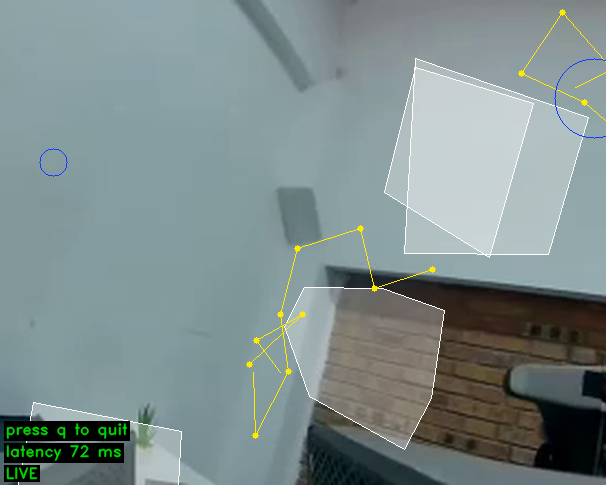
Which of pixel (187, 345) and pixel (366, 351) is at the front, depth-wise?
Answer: Pixel (187, 345).
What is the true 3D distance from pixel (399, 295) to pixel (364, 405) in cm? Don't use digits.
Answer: Forty-six centimetres.
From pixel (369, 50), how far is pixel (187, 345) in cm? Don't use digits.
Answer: One hundred sixty-four centimetres.
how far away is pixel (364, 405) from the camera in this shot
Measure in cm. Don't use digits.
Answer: One hundred twenty centimetres.
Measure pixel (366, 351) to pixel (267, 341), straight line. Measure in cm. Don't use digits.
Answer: Forty centimetres.
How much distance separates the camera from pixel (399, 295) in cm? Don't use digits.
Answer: One hundred thirty-two centimetres.
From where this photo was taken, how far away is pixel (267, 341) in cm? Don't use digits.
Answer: One hundred twenty-two centimetres.
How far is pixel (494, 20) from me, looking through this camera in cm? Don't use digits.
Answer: One hundred thirty-nine centimetres.
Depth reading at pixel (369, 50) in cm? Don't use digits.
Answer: One hundred sixty centimetres.
